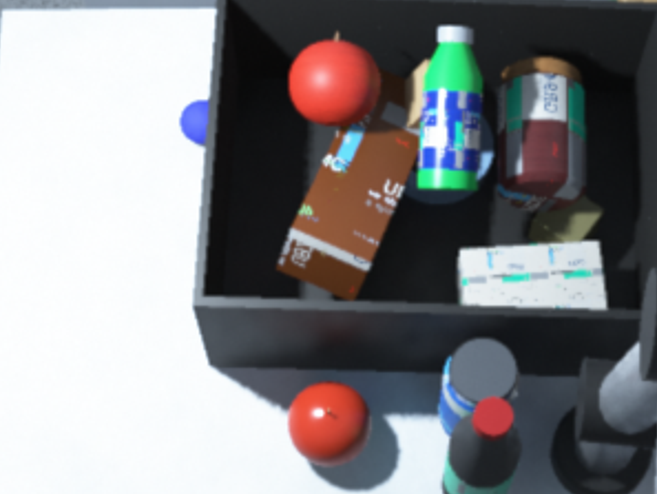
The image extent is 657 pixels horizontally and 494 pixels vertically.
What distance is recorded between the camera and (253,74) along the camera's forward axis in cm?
164.3

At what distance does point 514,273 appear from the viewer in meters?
1.498

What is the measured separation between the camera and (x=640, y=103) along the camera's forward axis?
5.150 feet

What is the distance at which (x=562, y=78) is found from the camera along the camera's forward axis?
151.2cm

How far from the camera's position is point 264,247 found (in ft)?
5.209

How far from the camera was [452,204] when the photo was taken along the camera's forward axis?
1599 mm

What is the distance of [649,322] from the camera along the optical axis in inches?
38.94

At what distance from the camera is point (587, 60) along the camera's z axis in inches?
62.23
